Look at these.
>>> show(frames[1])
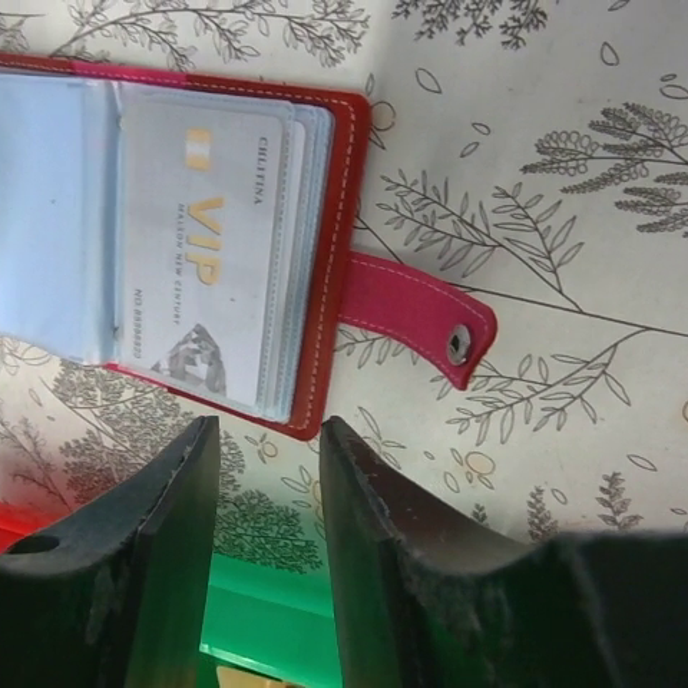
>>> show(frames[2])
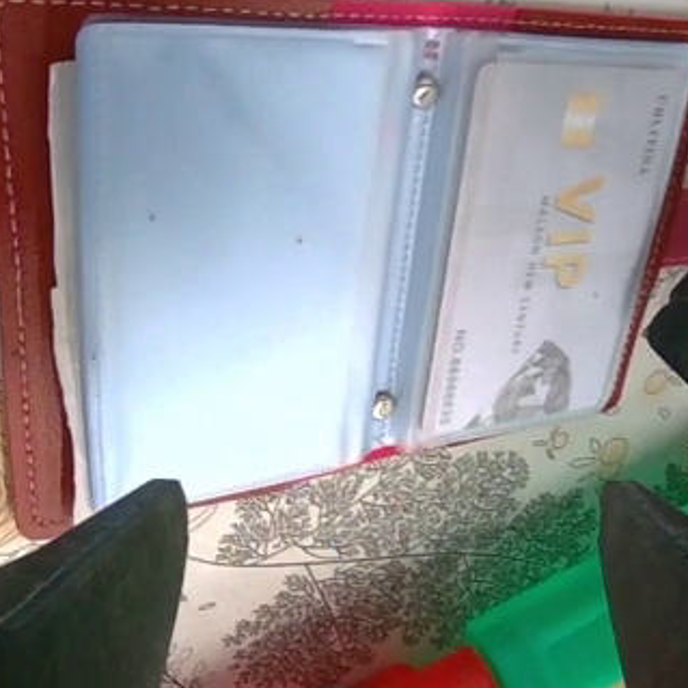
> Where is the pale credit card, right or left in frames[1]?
left
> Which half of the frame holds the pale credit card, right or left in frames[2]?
right
